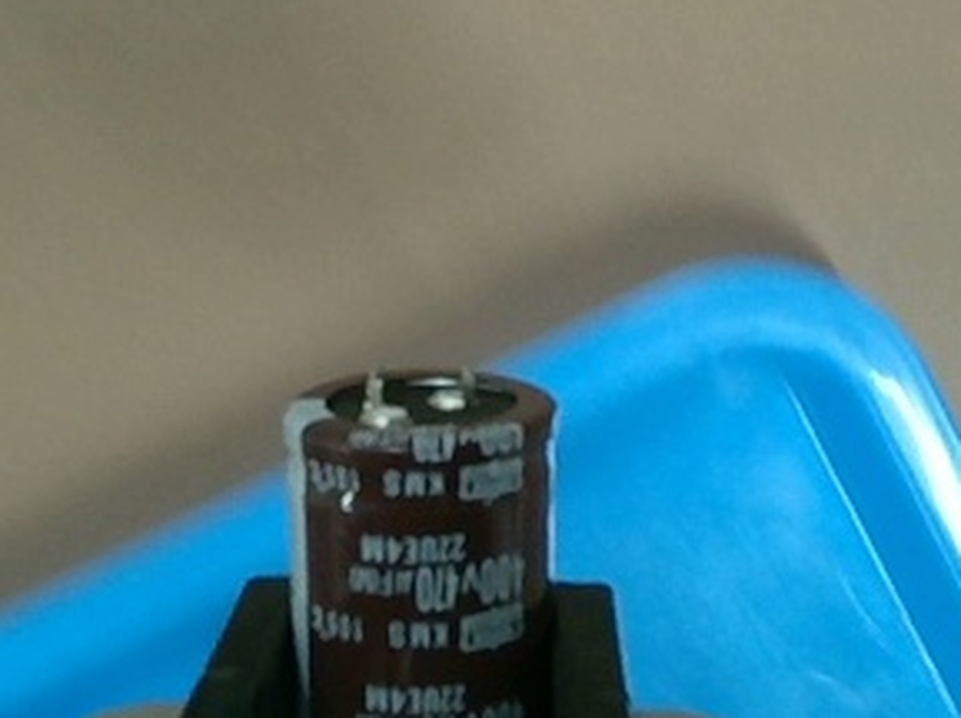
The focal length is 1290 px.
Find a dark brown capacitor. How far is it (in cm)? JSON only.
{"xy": [420, 566], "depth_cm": 13.3}
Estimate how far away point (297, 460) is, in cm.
13.8
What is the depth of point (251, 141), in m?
0.28
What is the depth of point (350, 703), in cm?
13.7
